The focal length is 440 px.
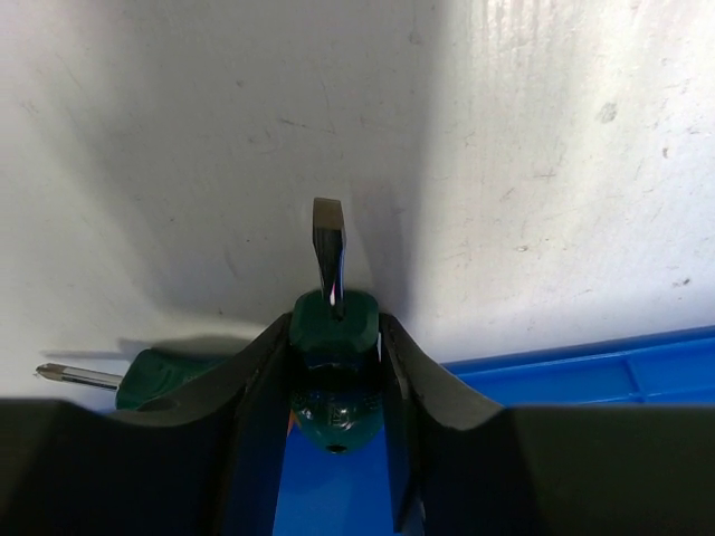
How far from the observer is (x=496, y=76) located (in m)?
0.082

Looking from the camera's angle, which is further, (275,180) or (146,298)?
(146,298)

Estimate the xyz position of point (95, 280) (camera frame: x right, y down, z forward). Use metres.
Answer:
(-0.079, 0.002, 0.130)

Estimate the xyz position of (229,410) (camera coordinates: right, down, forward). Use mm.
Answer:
(-23, 25, 79)

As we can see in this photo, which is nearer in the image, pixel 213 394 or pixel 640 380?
pixel 213 394

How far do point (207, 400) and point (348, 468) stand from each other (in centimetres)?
9.4

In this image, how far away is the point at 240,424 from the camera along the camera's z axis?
0.280ft

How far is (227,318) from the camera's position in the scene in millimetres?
144

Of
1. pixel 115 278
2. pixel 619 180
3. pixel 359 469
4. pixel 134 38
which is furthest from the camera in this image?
pixel 359 469

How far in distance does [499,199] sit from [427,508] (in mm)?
69

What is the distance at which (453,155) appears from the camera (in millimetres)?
95

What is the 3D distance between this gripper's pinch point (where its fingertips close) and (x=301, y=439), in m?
0.052

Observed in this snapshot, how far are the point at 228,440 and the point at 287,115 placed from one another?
0.064 m

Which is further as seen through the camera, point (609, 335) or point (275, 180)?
point (609, 335)

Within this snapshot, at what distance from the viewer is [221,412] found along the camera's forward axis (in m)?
0.074

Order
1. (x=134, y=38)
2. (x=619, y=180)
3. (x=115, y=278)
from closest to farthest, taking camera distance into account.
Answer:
(x=134, y=38) → (x=619, y=180) → (x=115, y=278)

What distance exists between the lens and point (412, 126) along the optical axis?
0.090m

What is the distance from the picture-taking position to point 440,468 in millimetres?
62

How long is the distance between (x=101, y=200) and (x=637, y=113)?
12.1 centimetres

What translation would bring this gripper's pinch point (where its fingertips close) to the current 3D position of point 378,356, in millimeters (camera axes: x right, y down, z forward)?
(12, 8, -20)

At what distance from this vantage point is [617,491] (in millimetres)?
29

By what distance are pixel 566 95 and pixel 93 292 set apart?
5.46 inches

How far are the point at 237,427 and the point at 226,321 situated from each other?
67 mm

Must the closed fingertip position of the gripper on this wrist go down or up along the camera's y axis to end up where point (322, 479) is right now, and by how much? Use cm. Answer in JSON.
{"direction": "down", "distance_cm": 5.6}

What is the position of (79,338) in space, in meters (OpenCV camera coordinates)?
(-0.100, 0.023, 0.156)

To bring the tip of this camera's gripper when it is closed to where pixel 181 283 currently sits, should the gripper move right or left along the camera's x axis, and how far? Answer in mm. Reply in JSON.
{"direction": "left", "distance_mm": 46}

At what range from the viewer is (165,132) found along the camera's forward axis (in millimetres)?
92
